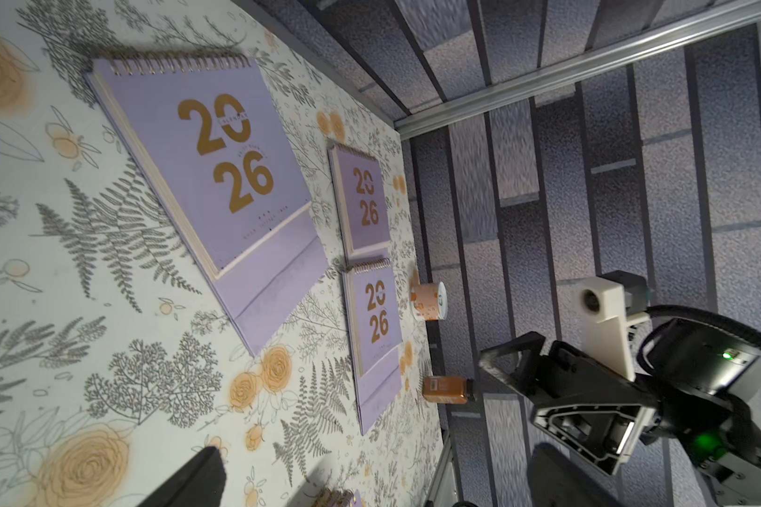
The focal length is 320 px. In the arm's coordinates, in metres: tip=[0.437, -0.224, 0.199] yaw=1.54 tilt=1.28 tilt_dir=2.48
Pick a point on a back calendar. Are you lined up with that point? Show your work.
Back calendar: pixel (361, 204)
Spot straight below the gripper: (81, 446)
Offset right in the picture ≈ 0.243 m
Offset up in the picture ≈ 0.293 m
Picture right, in the arm's axes = (cos(yaw), sin(yaw)) = (cos(1.54), sin(1.54)) = (0.031, 1.000)
Picture up, in the arm's axes = (-sin(yaw), cos(yaw)) = (-1.000, 0.031)
Move = offset right · picture right + offset up · picture up = 0.243 · (0.031, 1.000) + 0.293 · (-1.000, 0.031) = (-0.285, 0.252) m
Target = tip + move = (0.437, -0.224) + (-0.285, 0.252) = (0.152, 0.028) m
Distance to move = √((-0.285)² + 0.252²) = 0.380 m
Lined up (within 0.02 m)? 0.380 ≥ 0.02, so no
